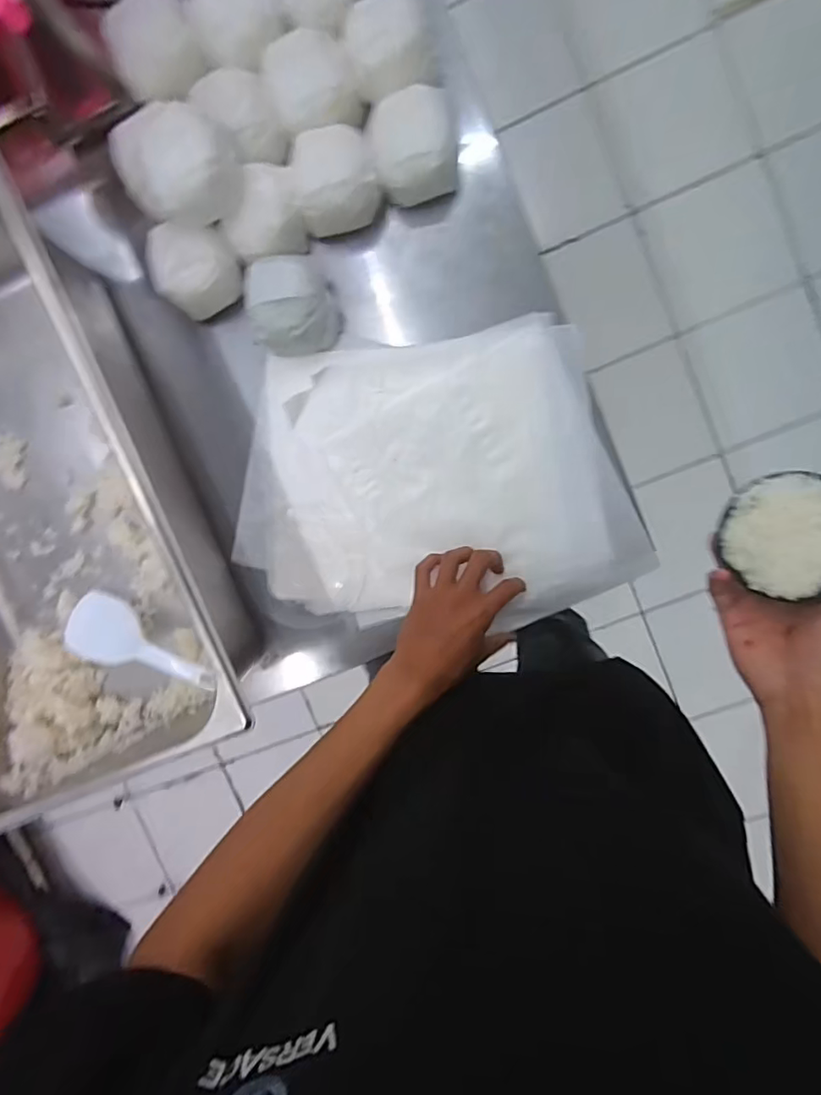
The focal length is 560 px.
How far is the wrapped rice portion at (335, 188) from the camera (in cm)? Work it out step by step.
Endpoints: (316, 128), (349, 233)
Physical size ~ 10.3 cm
Size in the image = sqrt((349 - 316)**2 + (233 - 128)**2) = 110 px
Depth = focal length * physical size / size in the image = 560 * 10.3 / 110 = 52.4 cm
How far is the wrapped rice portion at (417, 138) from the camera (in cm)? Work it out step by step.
Endpoints: (412, 84), (411, 207)
Physical size ~ 11.2 cm
Size in the image = sqrt((412 - 411)**2 + (207 - 84)**2) = 123 px
Depth = focal length * physical size / size in the image = 560 * 11.2 / 123 = 51.0 cm
